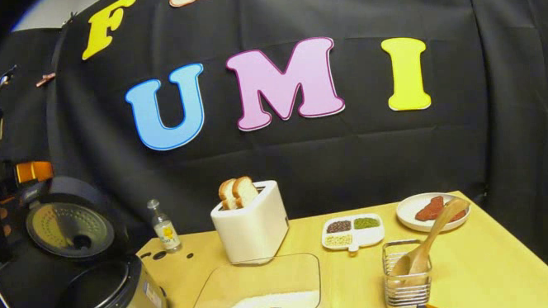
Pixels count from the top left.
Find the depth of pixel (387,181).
Approx. 912 mm
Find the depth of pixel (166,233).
Approx. 791 mm
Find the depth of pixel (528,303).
Approx. 205 mm
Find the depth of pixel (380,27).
Approx. 849 mm
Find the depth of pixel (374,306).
Approx. 360 mm
